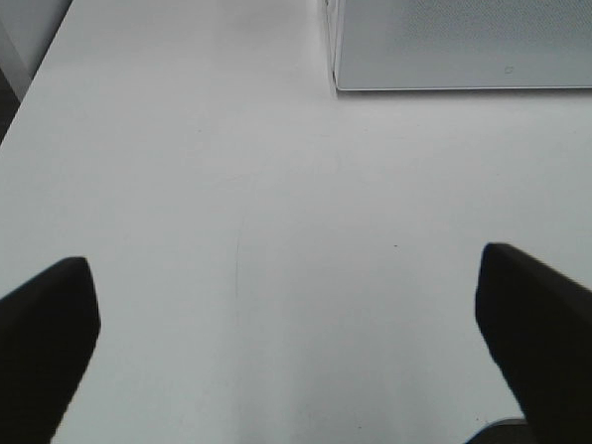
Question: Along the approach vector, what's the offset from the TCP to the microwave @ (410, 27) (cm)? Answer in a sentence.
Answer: The gripper's remaining advance to be level with the microwave @ (410, 27) is 38.1 cm.

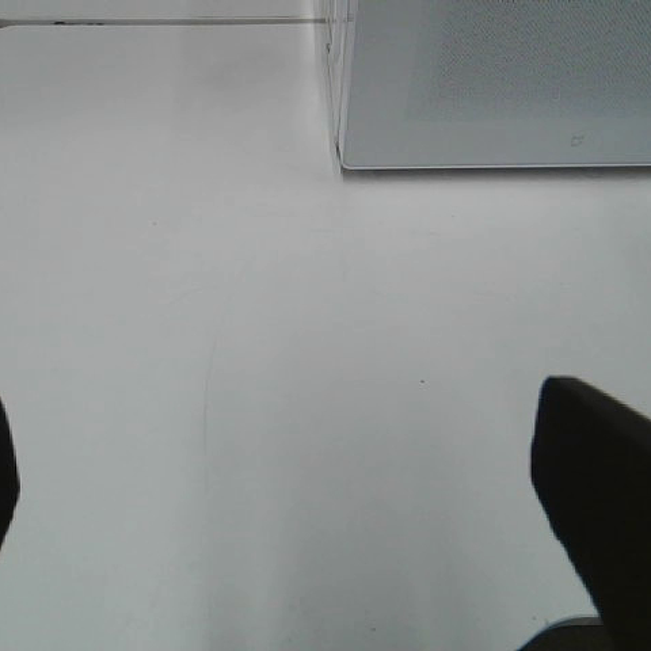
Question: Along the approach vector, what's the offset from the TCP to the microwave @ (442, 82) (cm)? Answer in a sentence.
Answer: The gripper's remaining advance to be level with the microwave @ (442, 82) is 39.0 cm.

